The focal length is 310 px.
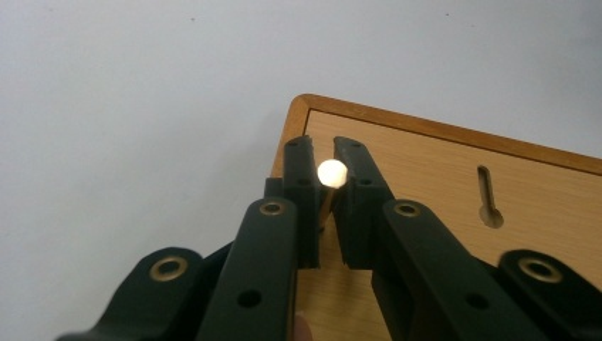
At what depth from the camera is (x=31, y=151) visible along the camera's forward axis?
16.4 centimetres

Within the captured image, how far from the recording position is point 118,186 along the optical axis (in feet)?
0.518

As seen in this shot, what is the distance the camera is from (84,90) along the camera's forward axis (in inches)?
7.43

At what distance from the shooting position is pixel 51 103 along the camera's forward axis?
0.182 metres

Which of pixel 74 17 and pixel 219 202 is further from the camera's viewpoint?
pixel 74 17

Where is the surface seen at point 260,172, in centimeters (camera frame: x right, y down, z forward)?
(-2.2, 0.1, 17.0)

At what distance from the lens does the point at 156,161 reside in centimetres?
16.7

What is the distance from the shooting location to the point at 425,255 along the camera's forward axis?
0.203 ft

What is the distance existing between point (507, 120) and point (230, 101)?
18.2 centimetres

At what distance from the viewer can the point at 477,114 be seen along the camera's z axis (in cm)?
20.4

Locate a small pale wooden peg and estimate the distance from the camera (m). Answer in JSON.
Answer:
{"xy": [331, 172], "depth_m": 0.096}

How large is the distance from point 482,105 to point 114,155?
23.1 cm

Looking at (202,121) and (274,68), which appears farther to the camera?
(274,68)

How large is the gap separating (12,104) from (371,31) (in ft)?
0.792

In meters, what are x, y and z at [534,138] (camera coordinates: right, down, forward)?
(0.151, -0.021, 0.198)

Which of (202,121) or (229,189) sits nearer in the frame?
(229,189)

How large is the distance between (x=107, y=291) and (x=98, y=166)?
0.067 m

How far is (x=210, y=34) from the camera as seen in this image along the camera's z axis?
0.225m
